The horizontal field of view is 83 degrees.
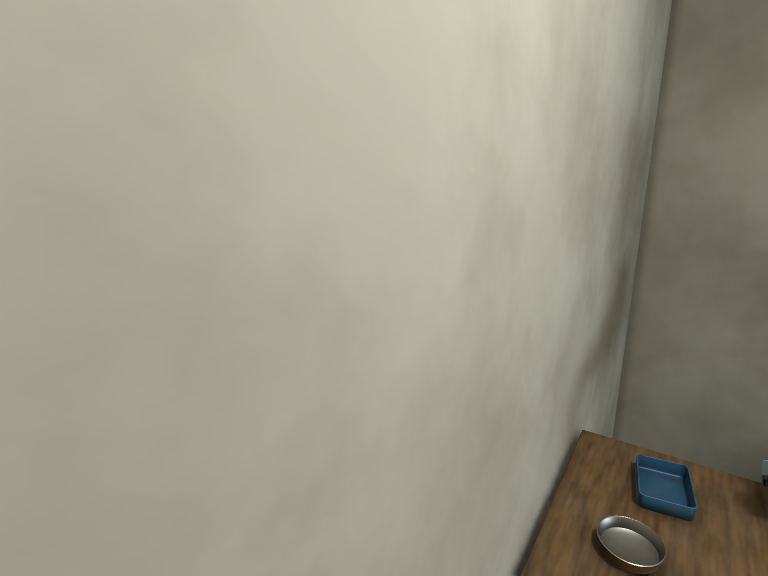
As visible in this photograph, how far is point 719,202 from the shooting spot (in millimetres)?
1665

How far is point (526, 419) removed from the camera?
2.253 ft

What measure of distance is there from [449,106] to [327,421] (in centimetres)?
25.6

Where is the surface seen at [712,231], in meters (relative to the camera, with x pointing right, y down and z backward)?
(1.293, -0.222, -1.700)

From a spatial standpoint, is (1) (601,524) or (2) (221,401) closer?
(2) (221,401)

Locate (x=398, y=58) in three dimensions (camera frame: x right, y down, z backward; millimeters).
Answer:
(9, -149, -281)

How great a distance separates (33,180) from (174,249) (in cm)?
5.1

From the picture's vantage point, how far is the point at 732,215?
1653 mm

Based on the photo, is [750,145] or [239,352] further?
[750,145]

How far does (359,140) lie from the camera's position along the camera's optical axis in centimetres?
26.1

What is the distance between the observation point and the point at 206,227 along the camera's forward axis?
0.611 ft

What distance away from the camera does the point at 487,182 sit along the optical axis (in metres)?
0.428

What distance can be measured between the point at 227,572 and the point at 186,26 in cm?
25.4

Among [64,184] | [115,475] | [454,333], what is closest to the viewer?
[64,184]

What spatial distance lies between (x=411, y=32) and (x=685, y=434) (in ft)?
7.486

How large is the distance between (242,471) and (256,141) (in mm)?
164

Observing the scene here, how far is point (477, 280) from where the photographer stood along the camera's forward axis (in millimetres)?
442

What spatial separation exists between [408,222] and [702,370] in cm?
206.6

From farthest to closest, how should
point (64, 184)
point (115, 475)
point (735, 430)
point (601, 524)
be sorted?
point (735, 430) → point (601, 524) → point (115, 475) → point (64, 184)

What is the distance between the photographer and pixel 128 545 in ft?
0.582

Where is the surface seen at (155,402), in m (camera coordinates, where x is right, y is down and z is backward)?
(-0.094, 0.047, -0.178)

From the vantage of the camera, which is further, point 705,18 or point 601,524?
point 705,18

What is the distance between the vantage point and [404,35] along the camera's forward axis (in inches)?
11.15
